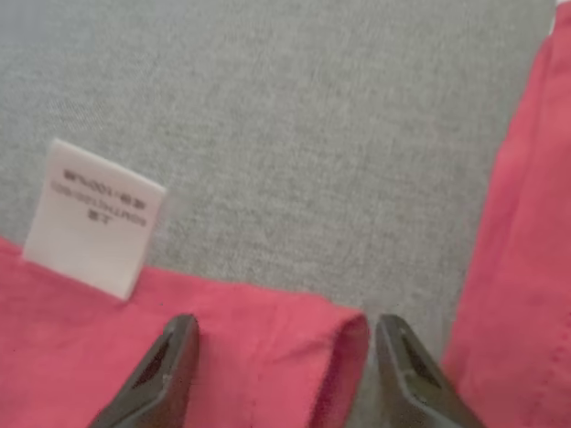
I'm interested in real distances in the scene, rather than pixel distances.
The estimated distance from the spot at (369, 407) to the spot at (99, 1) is 18.4cm.
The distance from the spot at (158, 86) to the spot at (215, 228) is 6.2cm.
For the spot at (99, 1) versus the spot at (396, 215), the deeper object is the spot at (99, 1).
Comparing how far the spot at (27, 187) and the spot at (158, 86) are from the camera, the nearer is the spot at (27, 187).
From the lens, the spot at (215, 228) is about 12.7cm away.
